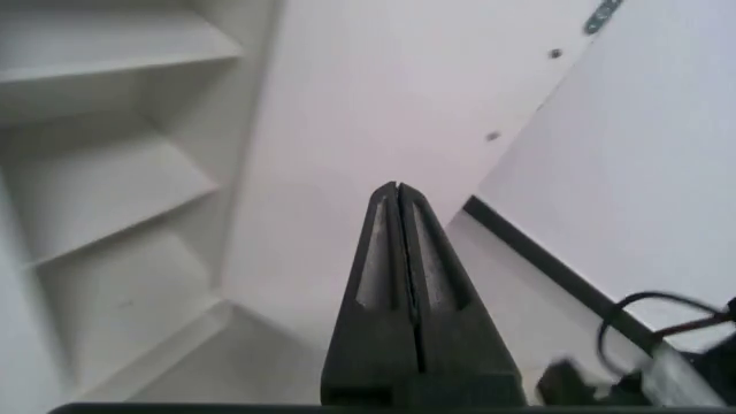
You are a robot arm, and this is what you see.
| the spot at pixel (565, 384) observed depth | 214 mm |
